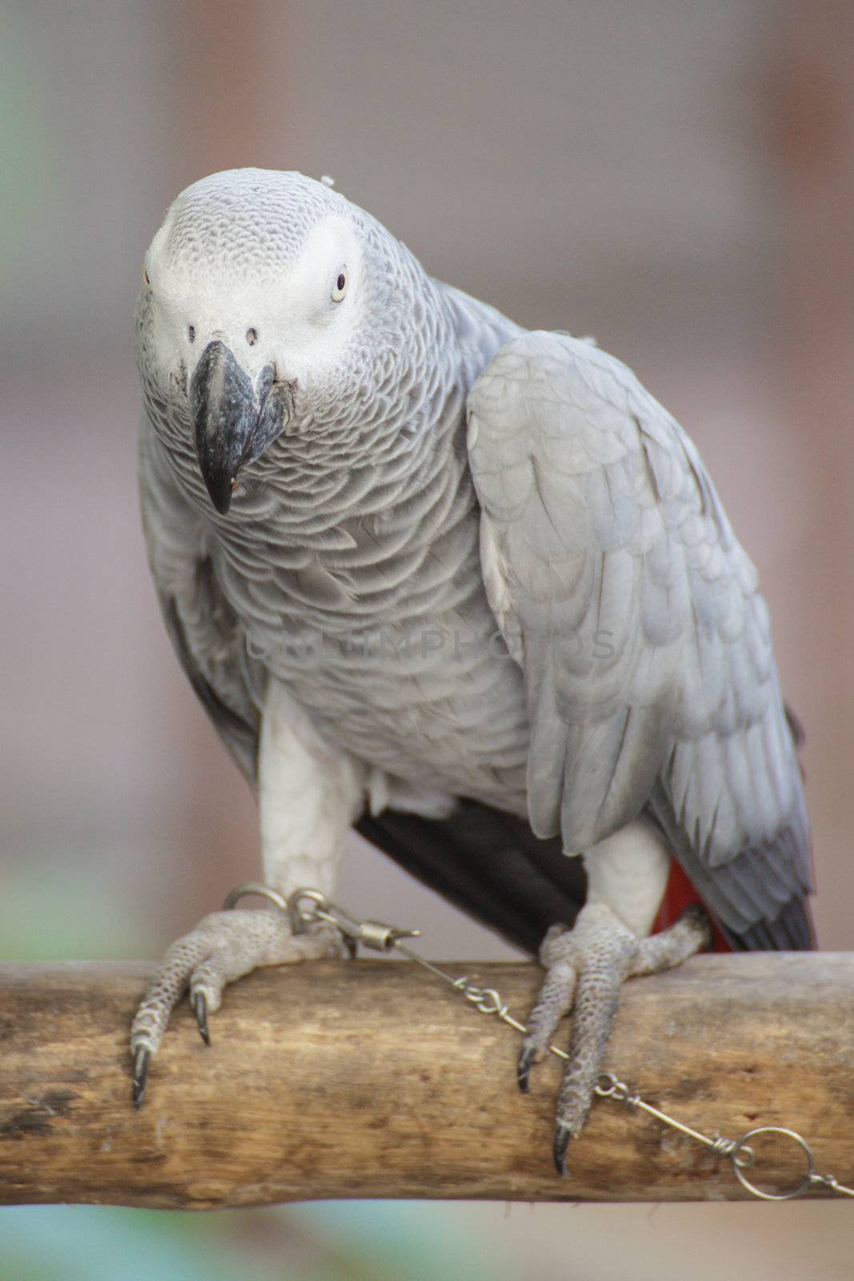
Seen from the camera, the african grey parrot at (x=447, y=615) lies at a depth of 45cm.
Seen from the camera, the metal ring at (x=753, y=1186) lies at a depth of 41cm.
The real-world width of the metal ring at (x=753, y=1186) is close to 2cm.
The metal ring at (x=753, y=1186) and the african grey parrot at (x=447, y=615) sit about 15cm from each other.
